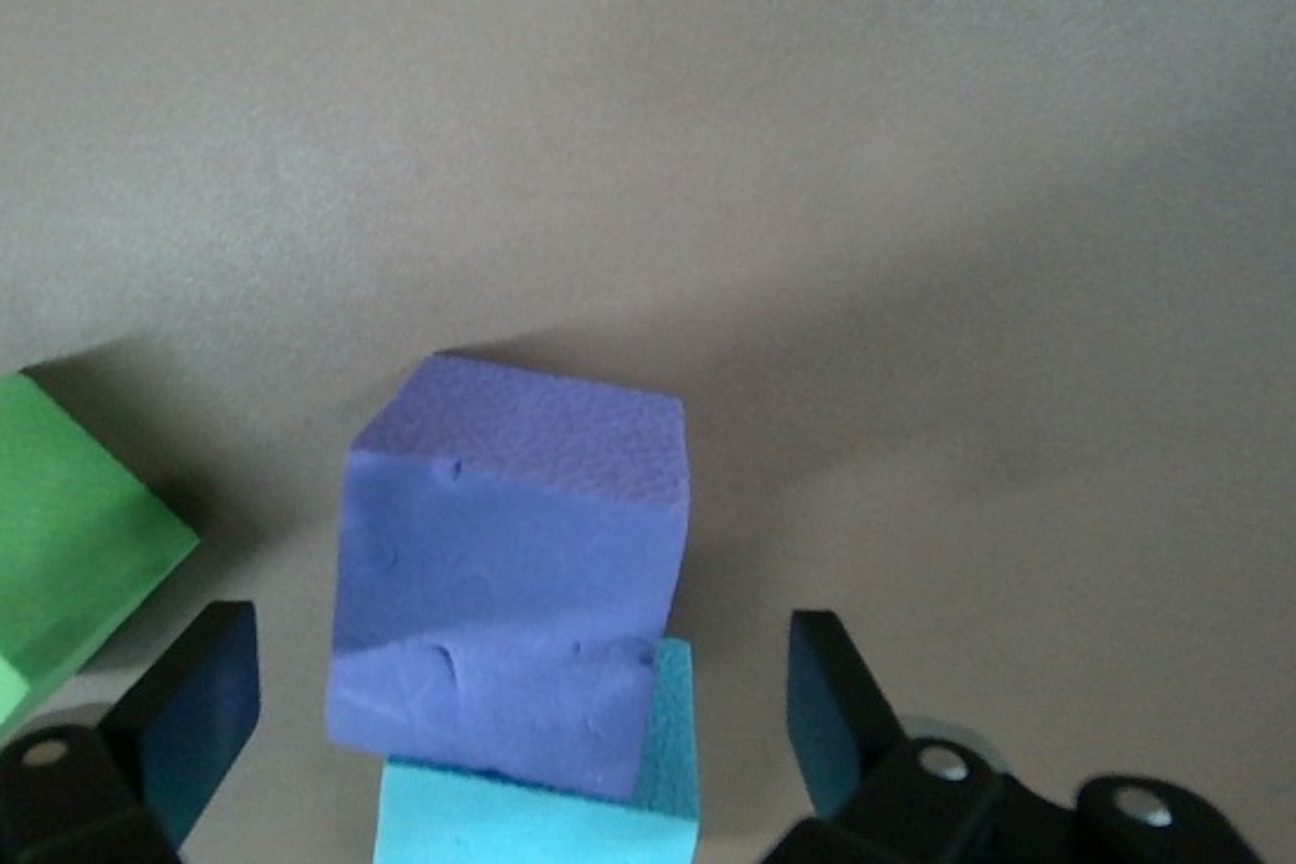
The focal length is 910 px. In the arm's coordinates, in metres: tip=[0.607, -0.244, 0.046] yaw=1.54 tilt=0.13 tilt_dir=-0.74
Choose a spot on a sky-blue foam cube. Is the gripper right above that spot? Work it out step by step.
Sky-blue foam cube: pixel (541, 806)
Going straight down, the gripper lands at: (524, 656)
Offset right in the image ≈ 0.003 m
Offset up in the image ≈ -0.027 m
Image right, in the arm's axes = (cos(yaw), sin(yaw)) = (cos(1.54), sin(1.54)) = (0.031, 1.000)
Image up, in the arm's axes = (-sin(yaw), cos(yaw)) = (-1.000, 0.031)
Move = offset right × image right + offset up × image up = 0.003 × (0.031, 1.000) + (-0.027) × (-1.000, 0.031) = (0.027, 0.002) m
New position = tip + move = (0.607, -0.244) + (0.027, 0.002) = (0.634, -0.242) m
Length of the move = √(0.027² + 0.002²) = 0.027 m
Lined up (within 0.02 m)? 0.027 ≥ 0.02, so no
